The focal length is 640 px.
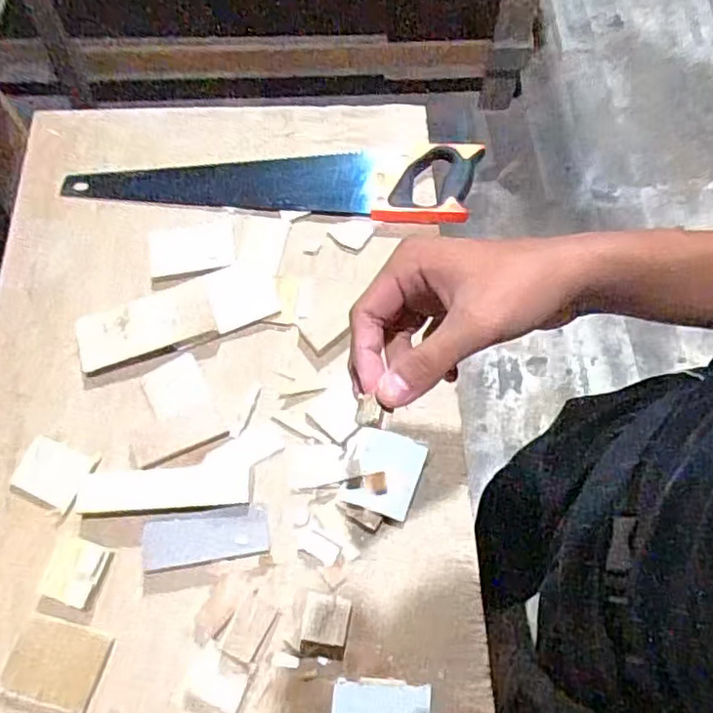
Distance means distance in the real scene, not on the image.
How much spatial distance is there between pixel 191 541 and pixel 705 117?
72.19 inches

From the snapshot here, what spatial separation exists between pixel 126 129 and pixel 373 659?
27.37 inches

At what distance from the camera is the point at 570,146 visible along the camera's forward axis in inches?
67.93

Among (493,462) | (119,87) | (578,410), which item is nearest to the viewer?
(578,410)

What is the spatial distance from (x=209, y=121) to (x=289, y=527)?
537mm

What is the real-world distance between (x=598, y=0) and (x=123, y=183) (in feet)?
5.747

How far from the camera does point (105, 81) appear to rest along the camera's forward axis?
5.516 feet

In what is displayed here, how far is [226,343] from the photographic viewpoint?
718 mm

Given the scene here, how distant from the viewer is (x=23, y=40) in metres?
1.521

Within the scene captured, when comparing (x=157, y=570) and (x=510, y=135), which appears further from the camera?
(x=510, y=135)

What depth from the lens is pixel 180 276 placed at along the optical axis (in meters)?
0.747

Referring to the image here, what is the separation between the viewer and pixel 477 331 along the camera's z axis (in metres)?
0.306

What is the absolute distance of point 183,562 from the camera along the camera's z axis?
625 millimetres

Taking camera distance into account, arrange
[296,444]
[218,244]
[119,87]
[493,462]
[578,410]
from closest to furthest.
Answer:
1. [578,410]
2. [296,444]
3. [218,244]
4. [493,462]
5. [119,87]

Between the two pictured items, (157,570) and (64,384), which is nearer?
(157,570)

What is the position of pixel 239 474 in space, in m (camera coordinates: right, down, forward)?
(-0.118, 0.119, 0.657)

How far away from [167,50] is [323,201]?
42.53 inches

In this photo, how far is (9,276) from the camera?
0.766 meters

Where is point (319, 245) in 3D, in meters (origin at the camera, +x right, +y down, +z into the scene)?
(-0.044, -0.135, 0.772)

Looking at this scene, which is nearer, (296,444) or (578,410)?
(578,410)

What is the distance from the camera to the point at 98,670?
0.599 metres

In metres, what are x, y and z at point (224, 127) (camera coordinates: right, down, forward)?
(-0.173, -0.301, 0.832)

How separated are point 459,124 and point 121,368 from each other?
1362mm
